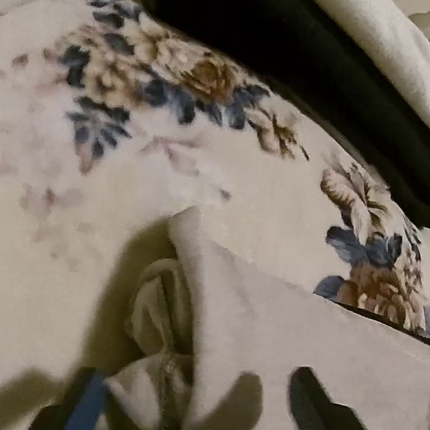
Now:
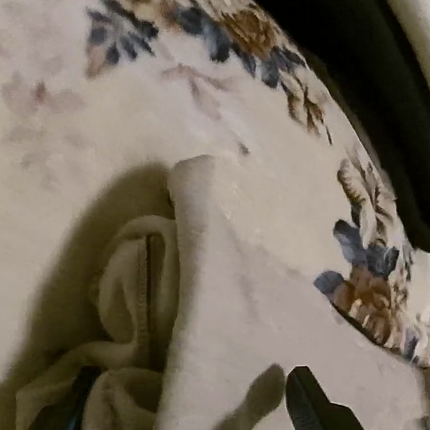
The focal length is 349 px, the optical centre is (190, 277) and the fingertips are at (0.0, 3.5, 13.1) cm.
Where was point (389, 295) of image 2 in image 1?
[397, 282]
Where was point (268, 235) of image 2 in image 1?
[261, 261]
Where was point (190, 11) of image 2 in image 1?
[151, 85]
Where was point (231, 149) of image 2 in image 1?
[213, 197]
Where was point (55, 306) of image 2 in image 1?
[99, 352]
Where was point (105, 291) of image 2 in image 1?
[137, 321]
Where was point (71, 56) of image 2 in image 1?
[64, 158]
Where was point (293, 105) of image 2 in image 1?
[264, 137]
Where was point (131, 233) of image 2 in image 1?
[148, 276]
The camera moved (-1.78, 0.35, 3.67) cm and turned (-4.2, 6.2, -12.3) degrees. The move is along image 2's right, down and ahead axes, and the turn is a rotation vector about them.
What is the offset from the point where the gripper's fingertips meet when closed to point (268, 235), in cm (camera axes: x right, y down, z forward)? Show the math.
Match in image 1: (261, 261)
Lens distortion: small
Corrected for the turn = (261, 261) rotated by (4.2, -6.2, 12.3) degrees = (227, 247)
Disparity in x = 227 - 268 = -41 px
Pixels from centre = 227 - 190 = 37 px
Depth = (focal length × move right - pixels from centre × move ahead) / disparity = (349 × (-1.78) - 37 × 3.67) / (-41) = (-621.22 - 135.79) / (-41) = -757.01 / (-41) = 18.5 cm
Right of the camera = (x - centre x) × depth / focal length = (268 - 190) × 18.5 / 349 = 4.1 cm
Down from the camera = (y - centre y) × depth / focal length = (235 - 277) × 18.5 / 349 = -2.2 cm
Offset = (right, down, depth) - fingertips = (4.1, -2.2, 18.5) - (0.0, 3.5, 13.1) = (4.1, -5.7, 5.4) cm
Is that point where the fingertips would close? no
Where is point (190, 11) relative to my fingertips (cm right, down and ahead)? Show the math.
Match in image 1: (151, 85)
Lens distortion: noticeable, but triangulation still works here
Corrected for the turn = (151, 85) rotated by (4.2, -6.2, 12.3) degrees = (157, 39)
Disparity in x = 157 - 190 = -33 px
Pixels from centre = 157 - 190 = -33 px
Depth = (focal length × move right - pixels from centre × move ahead) / disparity = (349 × (-1.78) - (-33) × 3.67) / (-33) = (-621.22 - (-121.11)) / (-33) = -500.11 / (-33) = 15.2 cm
Right of the camera ≈ 0.0 cm
Down from the camera ≈ -14.7 cm
Offset = (right, down, depth) - fingertips = (0.0, -14.7, 15.2) - (0.0, 3.5, 13.1) = (0.0, -18.2, 2.1) cm
Is that point where the fingertips would close? no
